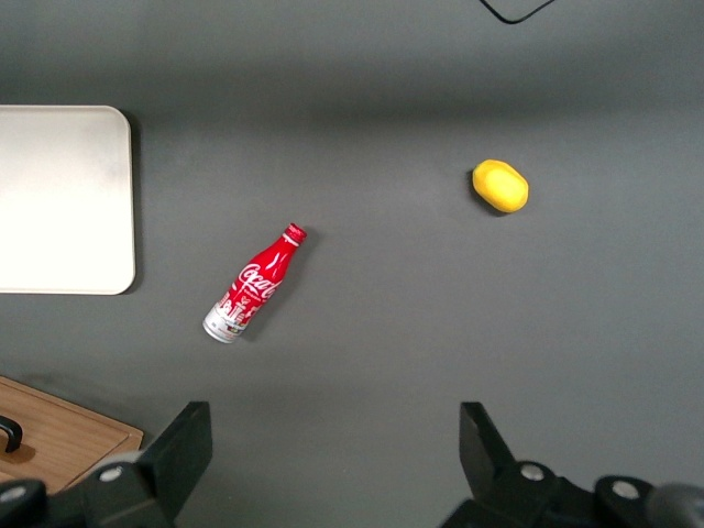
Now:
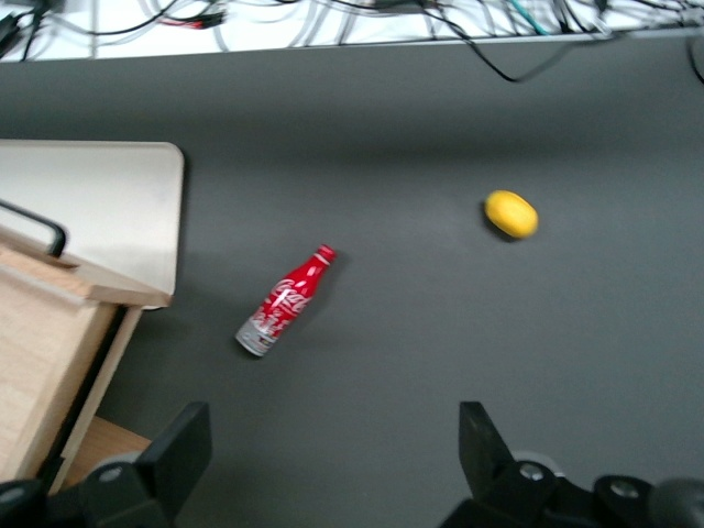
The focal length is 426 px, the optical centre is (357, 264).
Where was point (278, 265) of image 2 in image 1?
[246, 245]
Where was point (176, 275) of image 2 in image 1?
[135, 258]
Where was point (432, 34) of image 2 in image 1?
out of view
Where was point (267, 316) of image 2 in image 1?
[234, 303]
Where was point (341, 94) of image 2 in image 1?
[308, 42]
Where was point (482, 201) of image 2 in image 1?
[468, 171]
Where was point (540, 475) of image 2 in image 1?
on the gripper
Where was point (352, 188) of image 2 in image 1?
[323, 157]
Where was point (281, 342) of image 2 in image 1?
[250, 330]
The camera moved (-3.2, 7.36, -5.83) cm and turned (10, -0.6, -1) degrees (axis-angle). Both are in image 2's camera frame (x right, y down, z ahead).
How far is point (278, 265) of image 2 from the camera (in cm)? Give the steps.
Match in image 1: (246, 245)
Lens distortion: small
With the camera's turn undone = (246, 245) rotated by (-10, 0.6, 1) degrees = (250, 318)
Shift in y = 318 − 265 = 53 px
Pixels from centre = 318 − 264 = 54 px
Depth = (focal length × move down − pixels from centre × move ahead) / shift = (426 × 7.36 − 54 × (-5.83)) / 53 = (3135.36 − (-314.82)) / 53 = 3450.18 / 53 = 65.1 cm
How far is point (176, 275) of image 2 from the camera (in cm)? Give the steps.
Match in image 1: (135, 258)
Lens distortion: small
With the camera's turn undone = (135, 258) rotated by (-10, 0.6, 1) degrees = (138, 329)
Shift in y = 329 − 275 = 54 px
Pixels from centre = 329 − 264 = 65 px
Depth = (focal length × move down − pixels from centre × move ahead) / shift = (426 × 7.36 − 65 × (-5.83)) / 54 = (3135.36 − (-378.95)) / 54 = 3514.31 / 54 = 65.1 cm
